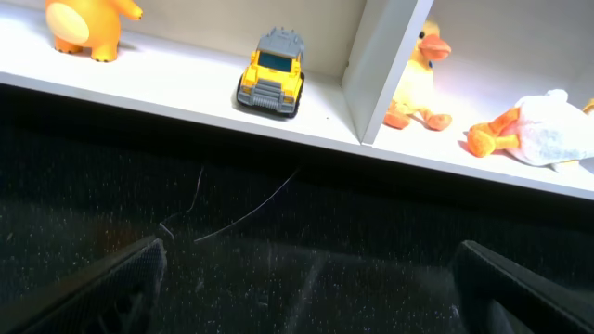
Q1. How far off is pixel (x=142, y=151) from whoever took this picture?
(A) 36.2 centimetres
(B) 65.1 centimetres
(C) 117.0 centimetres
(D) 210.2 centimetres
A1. (A)

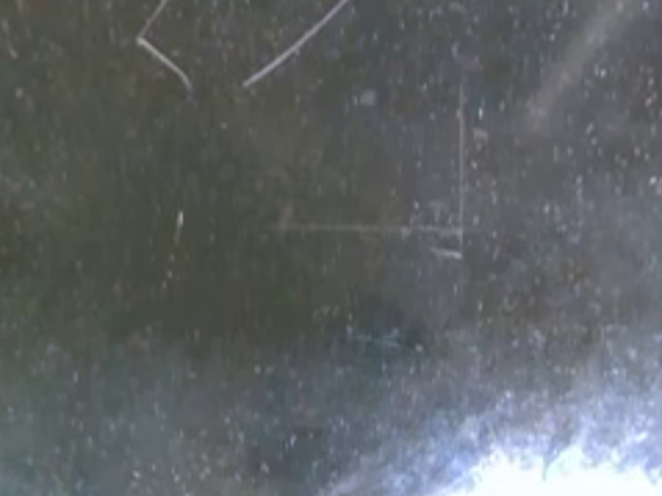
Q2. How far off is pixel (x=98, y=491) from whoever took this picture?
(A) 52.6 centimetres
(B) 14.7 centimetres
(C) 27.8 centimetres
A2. (C)

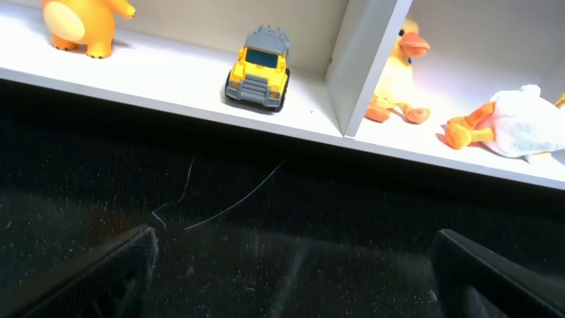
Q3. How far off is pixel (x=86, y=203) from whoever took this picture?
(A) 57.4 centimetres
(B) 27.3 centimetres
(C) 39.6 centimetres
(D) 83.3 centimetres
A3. (B)

